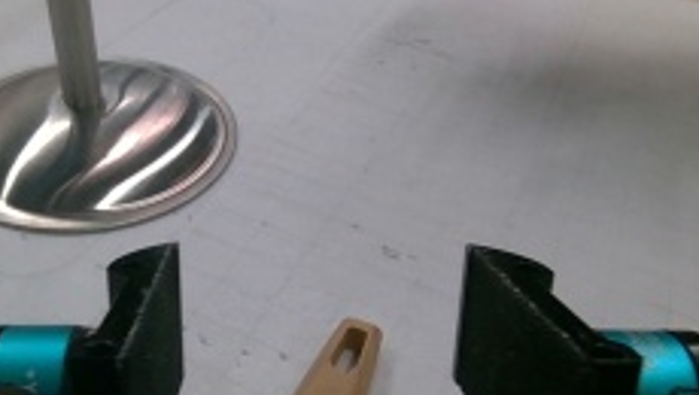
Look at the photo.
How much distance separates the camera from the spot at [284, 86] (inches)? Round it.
15

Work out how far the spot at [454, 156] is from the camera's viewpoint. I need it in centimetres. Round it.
35

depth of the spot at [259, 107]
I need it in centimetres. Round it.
36

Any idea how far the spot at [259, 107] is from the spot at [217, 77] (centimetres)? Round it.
4

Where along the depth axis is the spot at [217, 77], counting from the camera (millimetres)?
383

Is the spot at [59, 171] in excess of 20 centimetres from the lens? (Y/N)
Y

